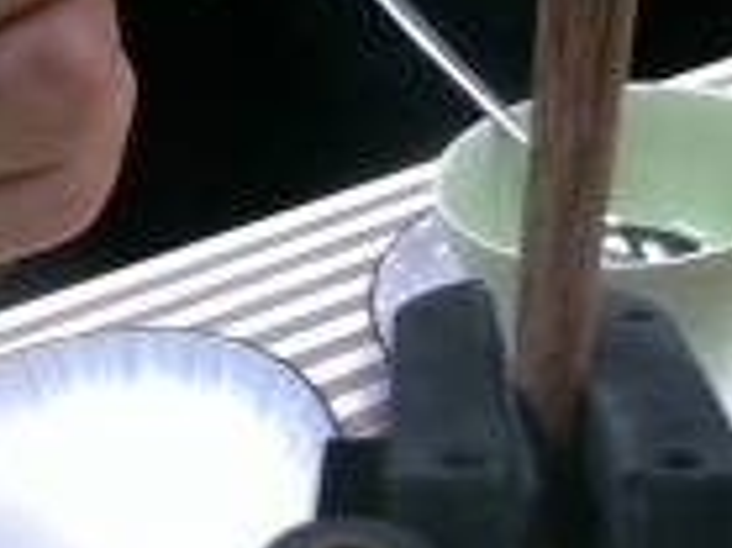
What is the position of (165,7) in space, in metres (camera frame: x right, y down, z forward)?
(-0.228, -0.304, 1.333)

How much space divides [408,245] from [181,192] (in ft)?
3.499

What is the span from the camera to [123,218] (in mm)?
1449

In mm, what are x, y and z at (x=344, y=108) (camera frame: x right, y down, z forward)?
(-26, -216, 1510)

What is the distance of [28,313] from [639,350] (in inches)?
17.07

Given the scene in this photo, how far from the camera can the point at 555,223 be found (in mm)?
89

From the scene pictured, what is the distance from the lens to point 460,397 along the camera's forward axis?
0.292 feet

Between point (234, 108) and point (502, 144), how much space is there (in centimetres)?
106.2

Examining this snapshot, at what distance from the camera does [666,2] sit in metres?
1.683

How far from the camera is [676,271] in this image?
324 millimetres

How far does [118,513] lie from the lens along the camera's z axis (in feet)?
1.173

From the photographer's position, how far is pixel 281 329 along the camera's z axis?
452mm

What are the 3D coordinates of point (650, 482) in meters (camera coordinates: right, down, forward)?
(0.019, 0.014, 0.075)

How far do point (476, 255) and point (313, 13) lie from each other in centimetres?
112.0

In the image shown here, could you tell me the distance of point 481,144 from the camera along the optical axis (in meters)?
0.406

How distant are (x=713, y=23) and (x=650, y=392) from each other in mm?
1775

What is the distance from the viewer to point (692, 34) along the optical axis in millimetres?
1736
